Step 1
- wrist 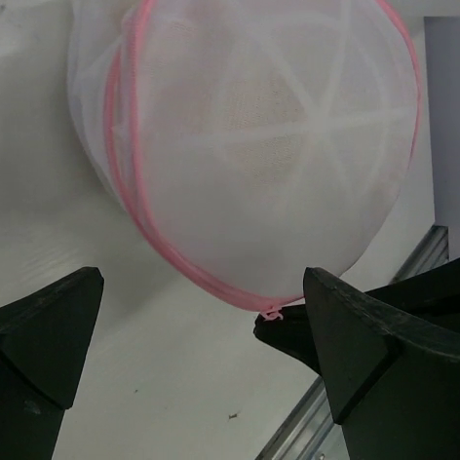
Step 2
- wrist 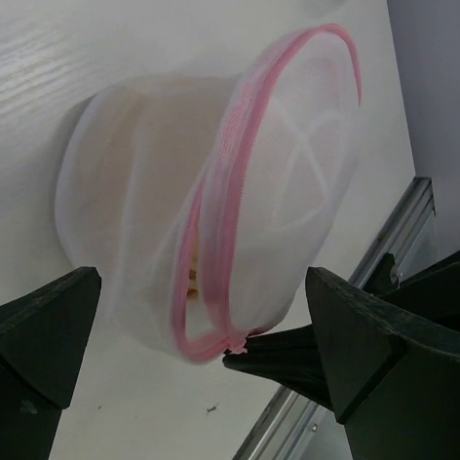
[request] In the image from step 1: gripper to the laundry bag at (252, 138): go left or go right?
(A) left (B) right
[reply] B
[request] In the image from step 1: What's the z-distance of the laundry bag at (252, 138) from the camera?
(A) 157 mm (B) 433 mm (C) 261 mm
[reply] A
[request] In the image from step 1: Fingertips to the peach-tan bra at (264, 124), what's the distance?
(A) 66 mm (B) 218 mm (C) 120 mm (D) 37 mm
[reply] A
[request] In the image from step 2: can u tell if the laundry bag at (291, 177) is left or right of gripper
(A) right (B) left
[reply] A
